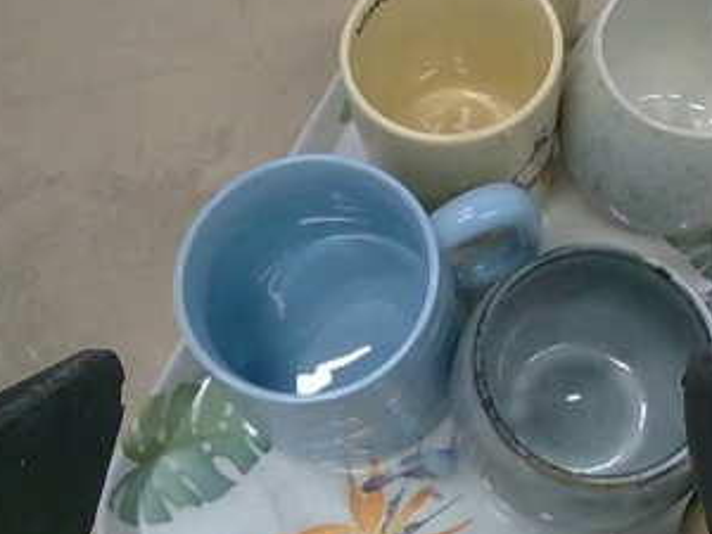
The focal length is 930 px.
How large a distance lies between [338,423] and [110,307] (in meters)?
0.15

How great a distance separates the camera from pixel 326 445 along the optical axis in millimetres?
340

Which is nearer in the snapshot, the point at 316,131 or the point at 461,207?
the point at 461,207

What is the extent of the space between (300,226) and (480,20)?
107mm

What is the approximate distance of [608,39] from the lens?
0.34 meters

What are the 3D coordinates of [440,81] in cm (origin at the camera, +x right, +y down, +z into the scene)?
(3.6, -7.9, 38.7)

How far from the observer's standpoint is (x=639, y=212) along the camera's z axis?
13.99 inches

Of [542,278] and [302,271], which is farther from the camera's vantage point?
[302,271]

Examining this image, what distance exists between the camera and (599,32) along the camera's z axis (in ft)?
1.08

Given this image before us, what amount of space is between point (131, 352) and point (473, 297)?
15.5cm

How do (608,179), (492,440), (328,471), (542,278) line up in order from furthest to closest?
(328,471) → (608,179) → (542,278) → (492,440)

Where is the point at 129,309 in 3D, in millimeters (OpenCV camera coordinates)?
(-98, 18, 417)

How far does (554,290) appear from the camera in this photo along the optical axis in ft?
1.07

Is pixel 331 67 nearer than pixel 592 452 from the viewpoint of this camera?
No

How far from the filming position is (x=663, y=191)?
33.7cm

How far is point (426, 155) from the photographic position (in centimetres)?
32.5

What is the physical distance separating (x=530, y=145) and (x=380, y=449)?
5.06 inches

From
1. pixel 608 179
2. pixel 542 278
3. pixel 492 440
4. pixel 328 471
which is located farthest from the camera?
pixel 328 471

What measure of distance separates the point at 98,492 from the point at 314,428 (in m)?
0.18

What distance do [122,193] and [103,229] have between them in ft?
0.06

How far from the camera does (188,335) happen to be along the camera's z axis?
0.31 m

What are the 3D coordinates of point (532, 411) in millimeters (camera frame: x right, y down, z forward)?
(70, 56, 360)

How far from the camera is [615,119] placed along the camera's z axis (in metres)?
0.32
